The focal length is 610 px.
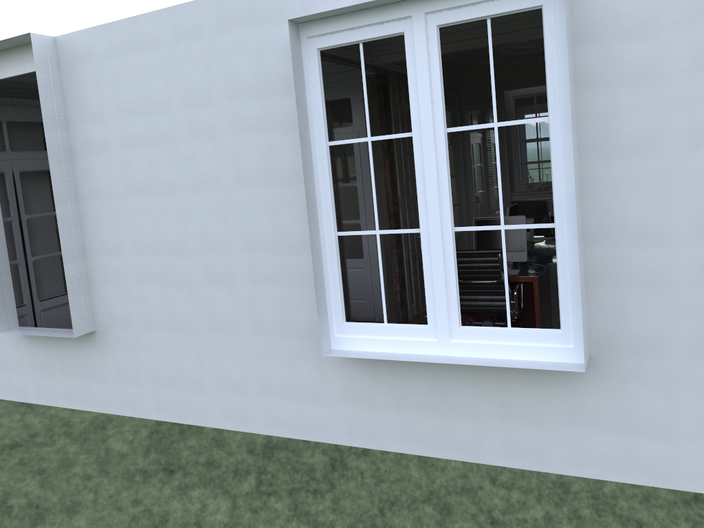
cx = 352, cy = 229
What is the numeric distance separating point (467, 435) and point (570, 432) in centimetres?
59

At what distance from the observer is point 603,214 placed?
314cm

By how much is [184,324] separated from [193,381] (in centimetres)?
44

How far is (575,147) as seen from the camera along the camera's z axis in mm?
2995

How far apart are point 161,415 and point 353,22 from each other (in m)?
3.26

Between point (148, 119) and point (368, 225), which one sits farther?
point (368, 225)

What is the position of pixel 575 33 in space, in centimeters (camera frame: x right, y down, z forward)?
(113, -99, 308)

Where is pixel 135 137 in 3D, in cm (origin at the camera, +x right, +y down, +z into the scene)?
(-159, -67, 445)

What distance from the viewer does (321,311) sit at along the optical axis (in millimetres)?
3706

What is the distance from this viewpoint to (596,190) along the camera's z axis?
10.3ft

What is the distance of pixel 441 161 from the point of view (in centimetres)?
335

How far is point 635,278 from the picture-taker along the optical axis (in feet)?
10.2

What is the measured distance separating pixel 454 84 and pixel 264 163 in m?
5.19

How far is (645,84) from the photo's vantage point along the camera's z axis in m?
2.97

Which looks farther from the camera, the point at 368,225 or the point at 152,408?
the point at 368,225

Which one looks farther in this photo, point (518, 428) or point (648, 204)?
point (518, 428)

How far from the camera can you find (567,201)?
10.1 feet

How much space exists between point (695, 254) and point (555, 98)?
3.35 ft

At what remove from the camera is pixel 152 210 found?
4472 mm

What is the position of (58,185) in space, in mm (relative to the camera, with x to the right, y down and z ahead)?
(-2244, -336, 4648)

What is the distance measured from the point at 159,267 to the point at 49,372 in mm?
1673

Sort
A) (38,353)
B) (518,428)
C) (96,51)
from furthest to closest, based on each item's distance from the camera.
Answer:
1. (38,353)
2. (96,51)
3. (518,428)

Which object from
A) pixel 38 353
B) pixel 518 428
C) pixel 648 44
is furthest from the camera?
pixel 38 353
